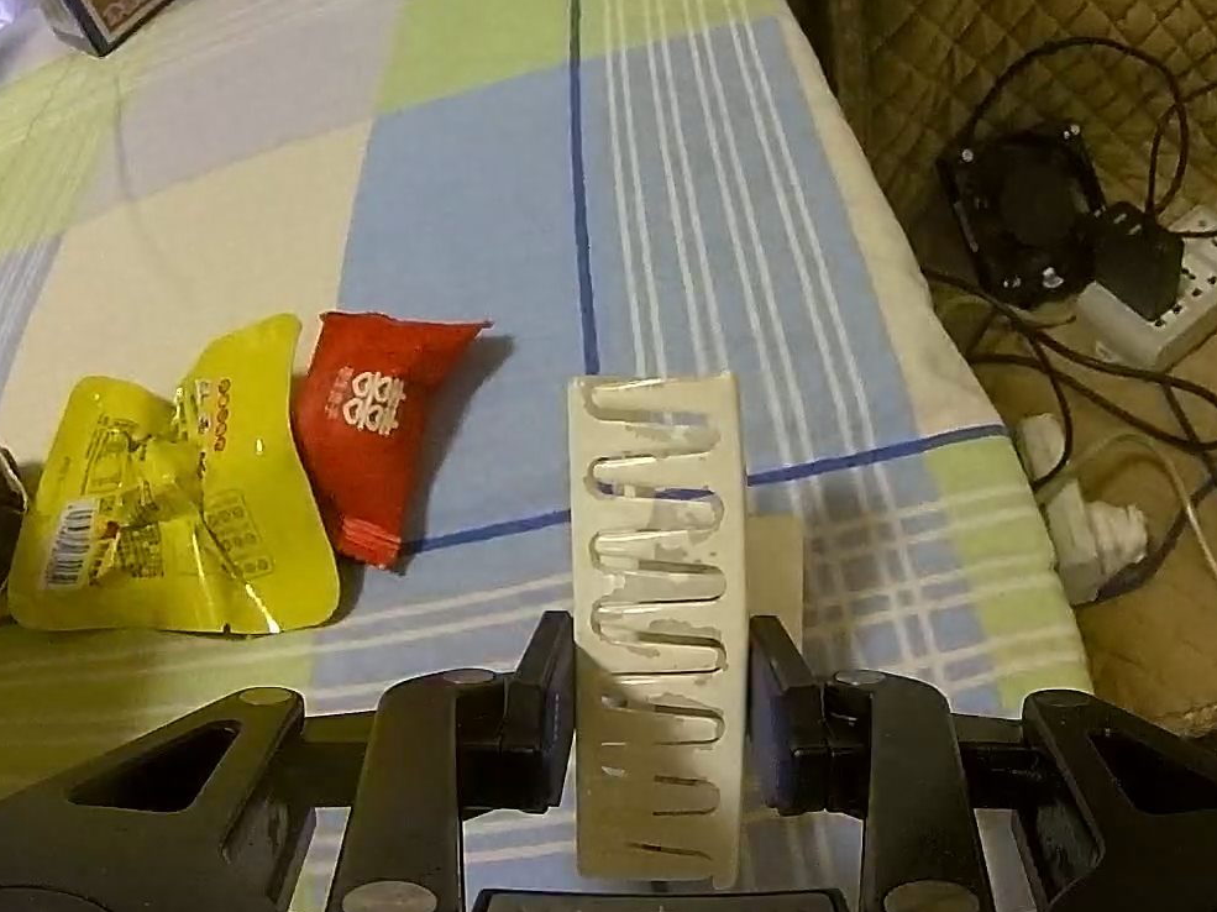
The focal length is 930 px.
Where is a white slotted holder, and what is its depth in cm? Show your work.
Location: (657, 450)
Edges: (576, 632), (747, 629)
Apparent span = sqrt((747 - 576)^2 + (632 - 629)^2) = 171 px
Actual span ≈ 2.4 cm
Distance from the camera = focal length * actual span / apparent span = 930 * 2.4 / 171 = 13.1 cm
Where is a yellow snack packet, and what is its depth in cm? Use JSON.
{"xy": [177, 518], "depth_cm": 21.4}
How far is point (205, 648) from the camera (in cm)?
20.8
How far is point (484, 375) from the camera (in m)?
0.237
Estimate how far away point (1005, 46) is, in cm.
54.4
